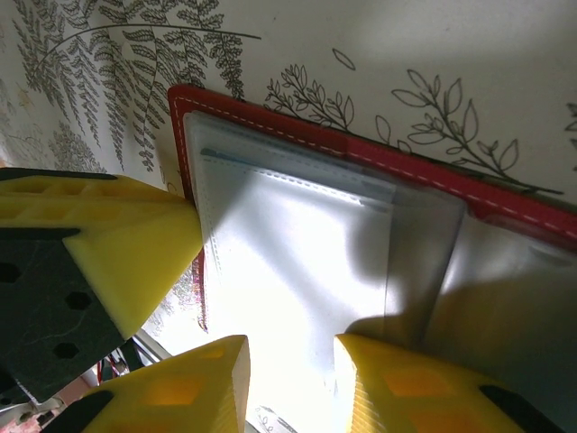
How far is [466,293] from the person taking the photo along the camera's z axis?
6.8 centimetres

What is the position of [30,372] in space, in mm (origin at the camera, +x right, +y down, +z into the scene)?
(-72, 43, 96)

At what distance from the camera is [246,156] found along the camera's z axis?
89mm

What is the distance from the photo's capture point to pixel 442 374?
67mm

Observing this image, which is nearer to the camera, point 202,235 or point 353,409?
point 353,409

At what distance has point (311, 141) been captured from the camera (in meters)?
0.078

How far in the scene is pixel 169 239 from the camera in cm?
10.6

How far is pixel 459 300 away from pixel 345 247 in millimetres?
25

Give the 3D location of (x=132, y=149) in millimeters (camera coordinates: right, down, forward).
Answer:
(-62, -26, 136)

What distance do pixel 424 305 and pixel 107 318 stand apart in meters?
0.083

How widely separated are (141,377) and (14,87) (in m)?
0.203

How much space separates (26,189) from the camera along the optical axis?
11.0cm

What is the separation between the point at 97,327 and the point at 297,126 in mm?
77

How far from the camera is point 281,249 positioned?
0.311ft

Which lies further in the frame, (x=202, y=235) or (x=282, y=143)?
(x=202, y=235)

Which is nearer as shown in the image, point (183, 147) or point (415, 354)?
point (415, 354)

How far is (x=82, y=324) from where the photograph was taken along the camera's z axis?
95 millimetres
